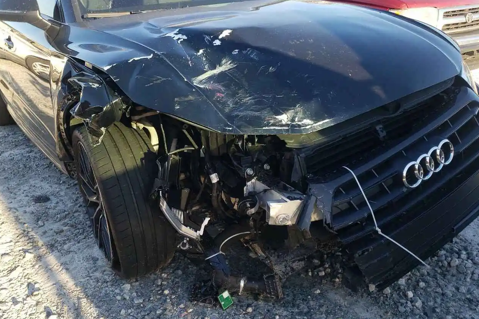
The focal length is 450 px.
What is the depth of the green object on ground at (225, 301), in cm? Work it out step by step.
Edges: (221, 293), (229, 306)
Real span ≈ 7.5 cm
Apparent span = √((229 - 221)² + (306 - 293)²) = 15 px
Distance = focal length · real span / apparent span = 450 · 7.5 / 15 = 225.0 cm
